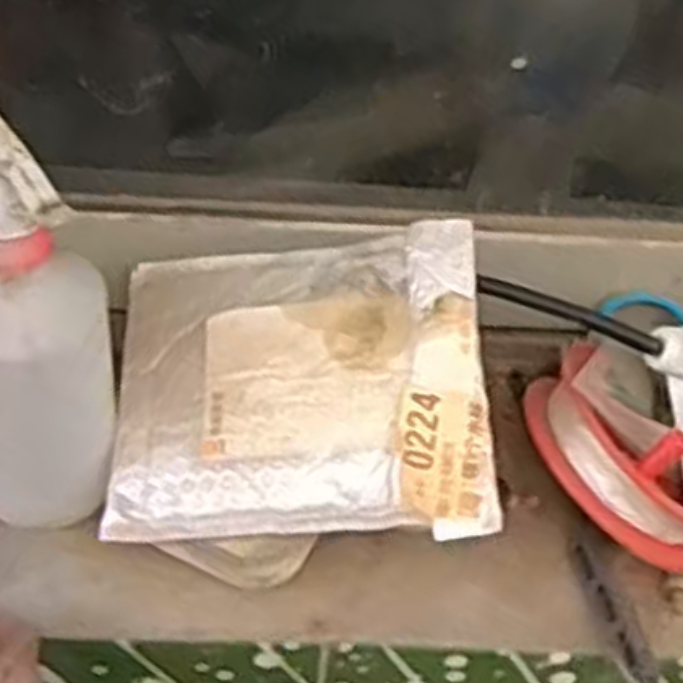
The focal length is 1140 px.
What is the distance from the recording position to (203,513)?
20.02 inches

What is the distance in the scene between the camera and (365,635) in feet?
1.746

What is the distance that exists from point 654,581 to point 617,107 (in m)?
0.258

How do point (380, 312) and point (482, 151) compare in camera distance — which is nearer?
point (380, 312)

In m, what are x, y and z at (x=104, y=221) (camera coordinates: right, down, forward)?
(-0.117, -0.060, 0.564)

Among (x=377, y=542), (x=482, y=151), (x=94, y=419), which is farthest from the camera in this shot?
(x=482, y=151)

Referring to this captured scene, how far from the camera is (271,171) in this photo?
0.645m

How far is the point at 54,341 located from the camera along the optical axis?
1.537 feet

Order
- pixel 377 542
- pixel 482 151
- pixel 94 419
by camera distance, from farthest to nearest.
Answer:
pixel 482 151 > pixel 377 542 > pixel 94 419

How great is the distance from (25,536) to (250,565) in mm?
110

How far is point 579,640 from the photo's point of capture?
0.530 m

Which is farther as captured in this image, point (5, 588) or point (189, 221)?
point (189, 221)

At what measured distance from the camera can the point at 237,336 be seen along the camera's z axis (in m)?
0.544

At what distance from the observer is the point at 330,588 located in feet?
1.806

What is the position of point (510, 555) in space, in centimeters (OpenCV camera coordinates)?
(8.1, 10.2, 55.5)

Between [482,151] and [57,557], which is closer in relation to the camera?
[57,557]

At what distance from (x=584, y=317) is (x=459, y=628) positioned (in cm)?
15.5

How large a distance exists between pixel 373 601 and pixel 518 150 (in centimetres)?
27.9

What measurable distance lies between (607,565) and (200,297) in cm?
23.5

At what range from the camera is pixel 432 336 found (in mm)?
506

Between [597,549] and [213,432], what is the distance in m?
0.193

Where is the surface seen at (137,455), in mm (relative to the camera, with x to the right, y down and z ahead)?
(-94, 52, 529)

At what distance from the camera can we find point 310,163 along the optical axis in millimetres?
652
